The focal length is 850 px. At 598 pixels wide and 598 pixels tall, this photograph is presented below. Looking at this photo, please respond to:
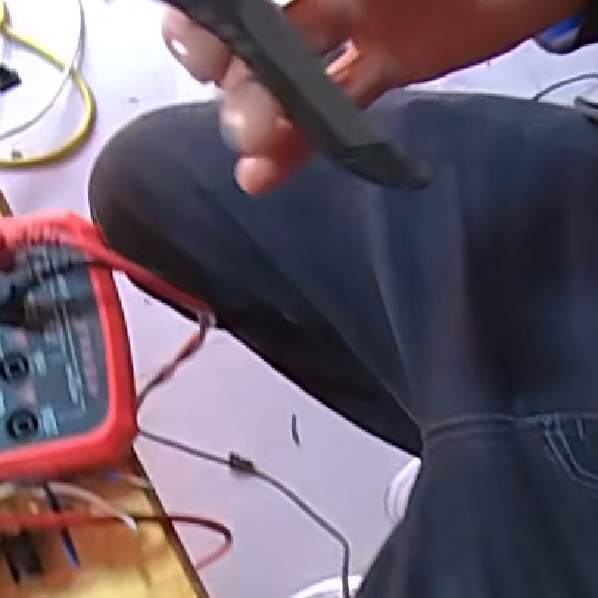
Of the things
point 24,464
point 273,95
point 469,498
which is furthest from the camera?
point 469,498

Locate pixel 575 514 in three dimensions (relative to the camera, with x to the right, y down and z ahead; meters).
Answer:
(0.121, 0.095, 0.379)

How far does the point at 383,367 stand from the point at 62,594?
0.227 meters

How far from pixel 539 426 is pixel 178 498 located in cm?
49.4

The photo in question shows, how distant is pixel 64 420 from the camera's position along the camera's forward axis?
0.268m

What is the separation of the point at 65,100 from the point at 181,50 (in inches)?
29.56

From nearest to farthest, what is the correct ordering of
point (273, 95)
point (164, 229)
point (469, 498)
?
point (273, 95)
point (469, 498)
point (164, 229)

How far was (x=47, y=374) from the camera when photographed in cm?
27.3

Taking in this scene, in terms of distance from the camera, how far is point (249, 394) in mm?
832

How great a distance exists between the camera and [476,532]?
1.248ft

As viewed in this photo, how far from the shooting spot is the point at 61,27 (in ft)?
3.055

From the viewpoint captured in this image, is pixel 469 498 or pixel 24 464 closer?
pixel 24 464

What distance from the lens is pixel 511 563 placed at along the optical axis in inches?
14.84

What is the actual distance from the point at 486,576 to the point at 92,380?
0.204 metres

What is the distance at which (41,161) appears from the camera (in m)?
0.917

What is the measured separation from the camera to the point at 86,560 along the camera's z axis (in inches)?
11.42

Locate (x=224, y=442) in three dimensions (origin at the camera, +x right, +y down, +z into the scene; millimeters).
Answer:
(-73, 140, 835)

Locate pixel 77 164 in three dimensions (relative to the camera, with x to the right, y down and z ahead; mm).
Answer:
(-241, -147, 918)

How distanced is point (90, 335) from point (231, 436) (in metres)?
0.571

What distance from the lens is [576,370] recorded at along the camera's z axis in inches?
16.30

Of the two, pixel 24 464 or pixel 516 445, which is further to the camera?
pixel 516 445

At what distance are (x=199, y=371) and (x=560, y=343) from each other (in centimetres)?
46.1
